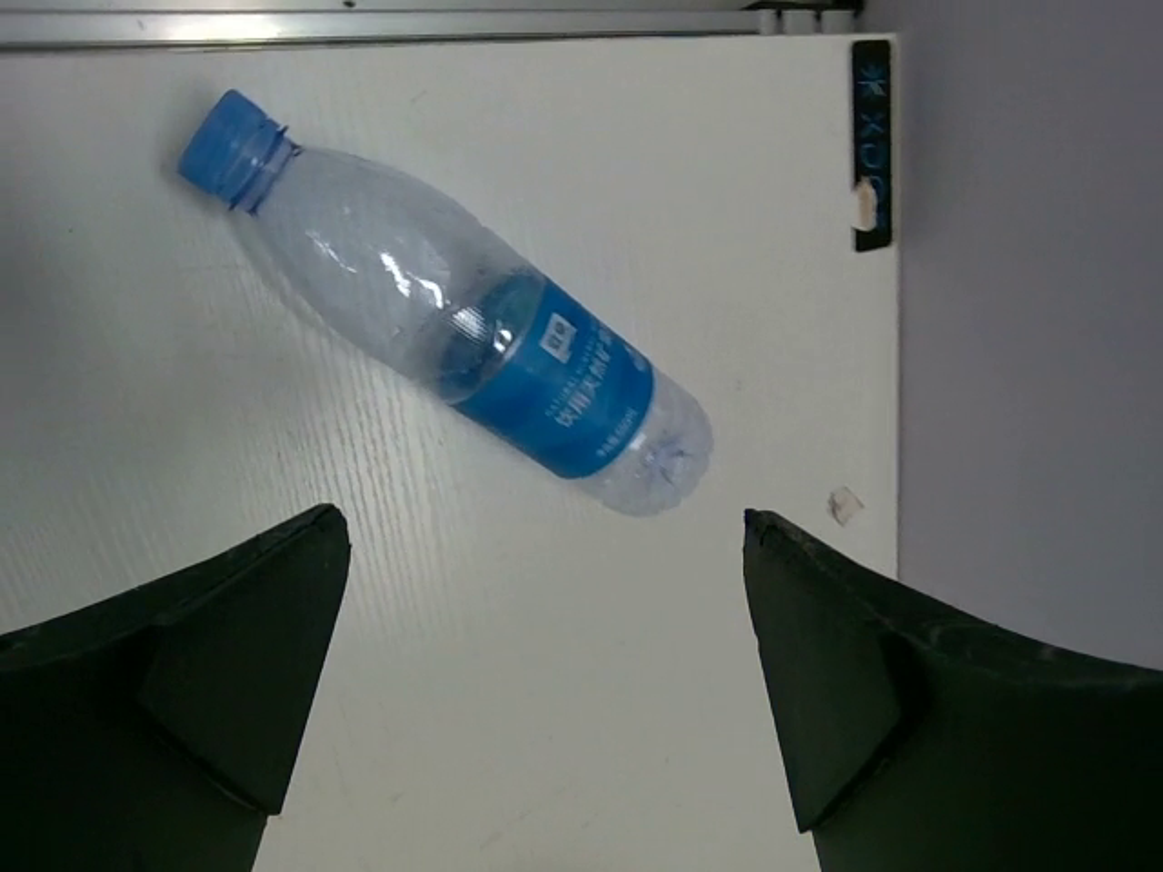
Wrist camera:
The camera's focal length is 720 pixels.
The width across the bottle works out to 60 millimetres.
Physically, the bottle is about 222 millimetres in length.
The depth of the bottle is 241 millimetres.
